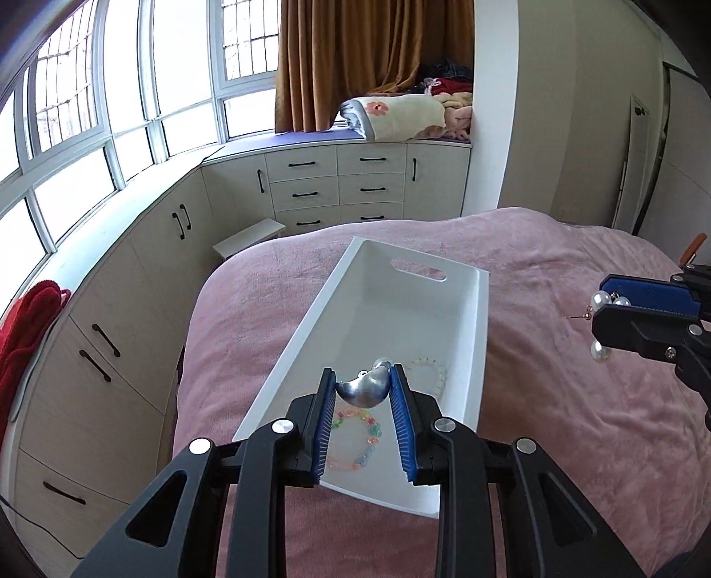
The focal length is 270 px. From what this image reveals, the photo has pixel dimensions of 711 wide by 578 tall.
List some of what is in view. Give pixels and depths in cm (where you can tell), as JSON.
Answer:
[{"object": "pale bead bracelet", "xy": [433, 376]}, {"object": "pink bed", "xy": [556, 391], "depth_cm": 30.1}, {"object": "colourful bead bracelet", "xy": [356, 438]}, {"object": "white tray", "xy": [482, 338], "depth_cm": 25.5}]

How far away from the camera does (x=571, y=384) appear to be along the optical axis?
0.303 m

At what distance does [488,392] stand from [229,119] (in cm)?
209.0

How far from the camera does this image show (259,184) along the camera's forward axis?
1.243 metres

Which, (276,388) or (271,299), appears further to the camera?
(271,299)

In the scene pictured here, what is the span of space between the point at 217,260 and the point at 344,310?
122.2cm

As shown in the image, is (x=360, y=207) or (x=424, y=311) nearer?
(x=424, y=311)

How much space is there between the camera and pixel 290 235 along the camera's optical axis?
147.8 centimetres

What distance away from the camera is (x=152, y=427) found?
0.630 meters

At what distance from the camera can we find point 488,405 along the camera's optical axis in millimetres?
298

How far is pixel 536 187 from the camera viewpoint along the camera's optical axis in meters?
1.052

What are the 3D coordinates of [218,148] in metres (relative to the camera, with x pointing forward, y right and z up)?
(1.333, -0.874, 0.988)

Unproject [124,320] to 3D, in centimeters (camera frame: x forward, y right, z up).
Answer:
(59.1, -69.5, -4.1)

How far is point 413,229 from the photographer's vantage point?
1.730 ft

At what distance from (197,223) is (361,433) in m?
1.253

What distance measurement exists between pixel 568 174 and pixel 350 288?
1.634m

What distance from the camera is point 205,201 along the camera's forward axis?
118.3 cm

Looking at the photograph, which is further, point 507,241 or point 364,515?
point 507,241
